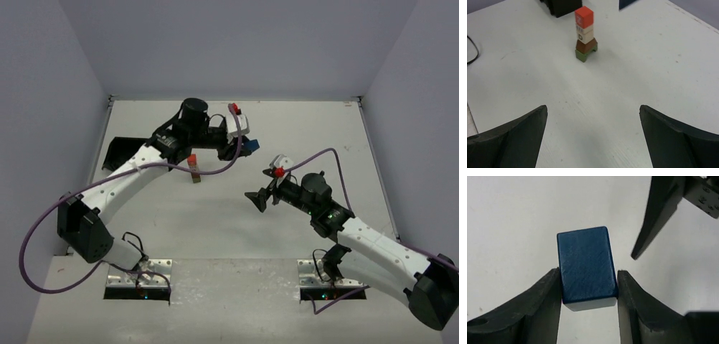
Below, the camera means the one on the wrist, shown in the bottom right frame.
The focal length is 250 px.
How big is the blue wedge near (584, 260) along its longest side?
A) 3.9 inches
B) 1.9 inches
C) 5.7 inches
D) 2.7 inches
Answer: B
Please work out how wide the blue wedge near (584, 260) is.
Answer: 1.2 inches
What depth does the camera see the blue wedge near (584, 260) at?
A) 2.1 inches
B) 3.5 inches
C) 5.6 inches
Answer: C
